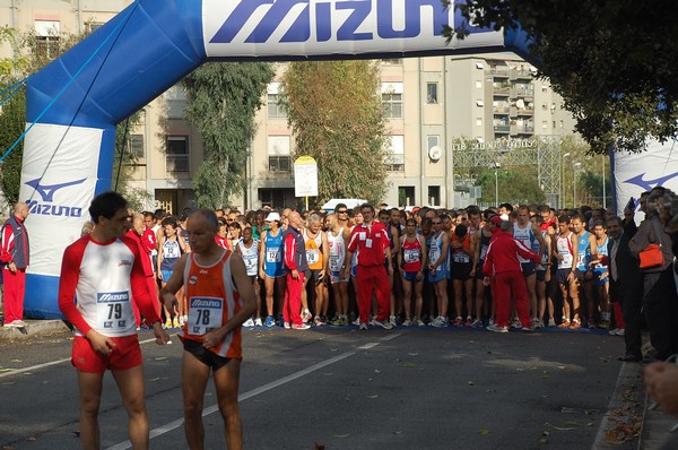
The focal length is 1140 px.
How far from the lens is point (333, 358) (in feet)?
47.4

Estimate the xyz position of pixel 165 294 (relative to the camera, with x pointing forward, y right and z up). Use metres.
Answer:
(7.82, -1.19, -0.48)

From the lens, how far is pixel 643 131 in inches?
586

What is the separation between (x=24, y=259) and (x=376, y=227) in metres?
5.77

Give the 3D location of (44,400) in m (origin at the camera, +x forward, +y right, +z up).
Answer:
(11.09, -2.86, -1.71)

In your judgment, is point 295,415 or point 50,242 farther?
point 50,242

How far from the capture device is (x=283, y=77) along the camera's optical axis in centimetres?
5884

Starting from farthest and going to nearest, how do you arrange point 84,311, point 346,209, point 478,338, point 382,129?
point 382,129 → point 346,209 → point 478,338 → point 84,311

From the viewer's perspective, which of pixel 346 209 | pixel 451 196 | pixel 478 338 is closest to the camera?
pixel 478 338

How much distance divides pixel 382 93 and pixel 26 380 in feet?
176

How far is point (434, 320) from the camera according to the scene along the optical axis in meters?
19.7

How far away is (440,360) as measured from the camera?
14.4m

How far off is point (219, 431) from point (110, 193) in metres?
2.56

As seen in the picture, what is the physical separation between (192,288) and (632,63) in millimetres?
5060

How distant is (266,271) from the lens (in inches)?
793

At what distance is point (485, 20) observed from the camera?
271 inches

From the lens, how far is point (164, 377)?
1282cm

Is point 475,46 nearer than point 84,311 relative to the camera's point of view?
No

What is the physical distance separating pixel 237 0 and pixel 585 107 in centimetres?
585

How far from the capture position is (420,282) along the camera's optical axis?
19656mm

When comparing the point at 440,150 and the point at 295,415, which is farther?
the point at 440,150

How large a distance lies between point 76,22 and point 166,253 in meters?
40.1

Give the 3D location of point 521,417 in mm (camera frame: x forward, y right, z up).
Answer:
(10102, 1618, -1708)
